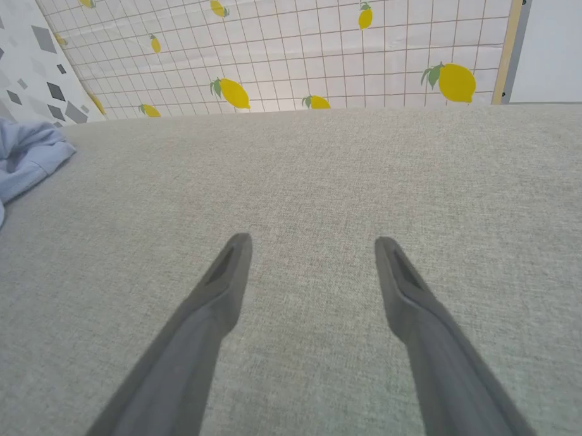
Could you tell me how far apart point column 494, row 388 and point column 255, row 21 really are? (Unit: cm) around 80.2 cm
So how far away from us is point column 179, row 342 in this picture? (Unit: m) around 0.069 m
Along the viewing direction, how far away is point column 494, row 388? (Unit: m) around 0.058 m
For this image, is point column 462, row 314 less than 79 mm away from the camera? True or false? false
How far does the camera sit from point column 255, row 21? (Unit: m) around 0.693 m
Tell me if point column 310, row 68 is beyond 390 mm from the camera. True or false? true
